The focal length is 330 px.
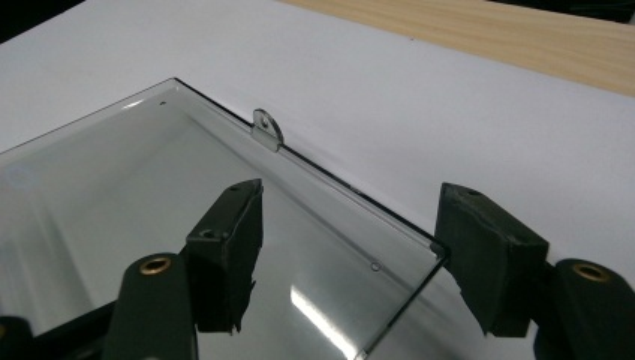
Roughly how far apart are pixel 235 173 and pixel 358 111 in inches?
2.94

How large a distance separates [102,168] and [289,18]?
0.583 feet

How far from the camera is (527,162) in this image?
139 mm

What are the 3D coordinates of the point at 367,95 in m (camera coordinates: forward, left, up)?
(0.187, -0.029, 0.049)

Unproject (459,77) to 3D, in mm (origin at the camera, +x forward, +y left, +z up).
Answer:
(181, -79, 57)

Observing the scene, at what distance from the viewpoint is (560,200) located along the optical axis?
0.413ft

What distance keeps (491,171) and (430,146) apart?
1.15 inches

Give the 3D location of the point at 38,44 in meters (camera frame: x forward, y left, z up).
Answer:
(0.354, 0.305, 0.148)

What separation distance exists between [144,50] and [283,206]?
23.1 cm

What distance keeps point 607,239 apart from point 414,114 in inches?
3.71

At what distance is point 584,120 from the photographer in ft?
0.478

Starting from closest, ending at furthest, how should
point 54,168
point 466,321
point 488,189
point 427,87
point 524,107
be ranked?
point 466,321
point 488,189
point 524,107
point 427,87
point 54,168

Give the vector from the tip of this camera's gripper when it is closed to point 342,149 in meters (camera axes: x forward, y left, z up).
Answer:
(0.054, -0.004, 0.022)

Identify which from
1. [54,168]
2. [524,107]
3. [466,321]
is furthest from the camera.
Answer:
[54,168]

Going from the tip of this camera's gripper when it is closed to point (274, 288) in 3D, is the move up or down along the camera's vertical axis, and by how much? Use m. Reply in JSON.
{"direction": "down", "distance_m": 0.036}

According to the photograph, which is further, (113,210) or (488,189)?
(113,210)

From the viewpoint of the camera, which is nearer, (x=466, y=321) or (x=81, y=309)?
(x=466, y=321)

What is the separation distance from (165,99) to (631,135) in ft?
0.852

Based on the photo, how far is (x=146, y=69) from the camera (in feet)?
0.866

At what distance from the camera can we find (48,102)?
26.7 cm

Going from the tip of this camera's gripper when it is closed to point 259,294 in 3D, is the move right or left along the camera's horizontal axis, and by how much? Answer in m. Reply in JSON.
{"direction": "left", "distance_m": 0.031}

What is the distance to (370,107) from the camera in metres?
0.180

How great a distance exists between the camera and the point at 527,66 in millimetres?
206

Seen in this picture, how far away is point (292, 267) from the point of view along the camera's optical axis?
0.133 m

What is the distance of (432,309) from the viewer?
11.2cm

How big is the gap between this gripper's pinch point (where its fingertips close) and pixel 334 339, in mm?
49

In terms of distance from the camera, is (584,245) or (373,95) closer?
(584,245)
